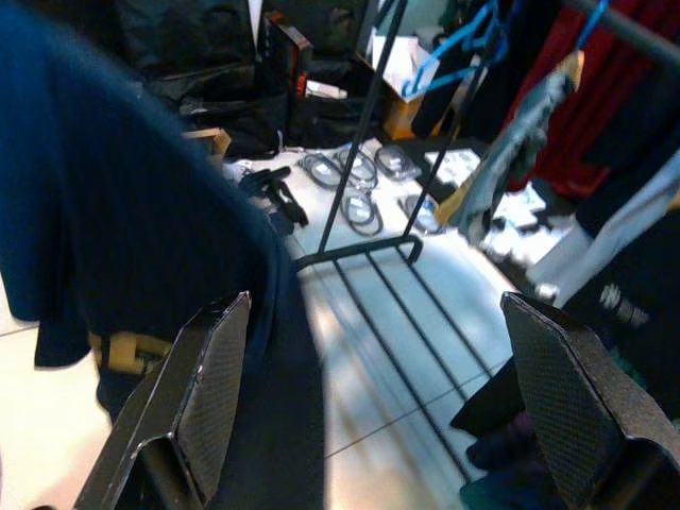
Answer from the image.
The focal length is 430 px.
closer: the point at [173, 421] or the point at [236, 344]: the point at [173, 421]
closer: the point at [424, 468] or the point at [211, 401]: the point at [211, 401]
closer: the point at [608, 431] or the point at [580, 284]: the point at [608, 431]
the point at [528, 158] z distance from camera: 53.9 centimeters
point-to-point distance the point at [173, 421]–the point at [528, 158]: 55.7 centimeters
